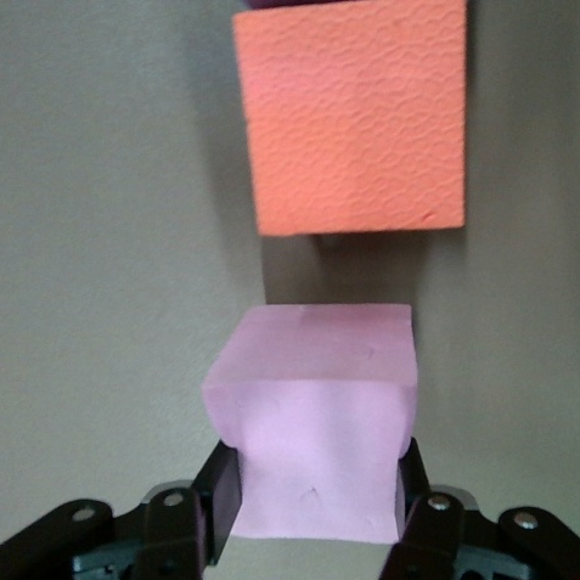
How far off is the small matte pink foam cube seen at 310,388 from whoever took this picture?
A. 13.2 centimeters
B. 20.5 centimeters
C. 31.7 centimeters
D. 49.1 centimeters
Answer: A. 13.2 centimeters
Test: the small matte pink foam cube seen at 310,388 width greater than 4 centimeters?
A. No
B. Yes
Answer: B. Yes
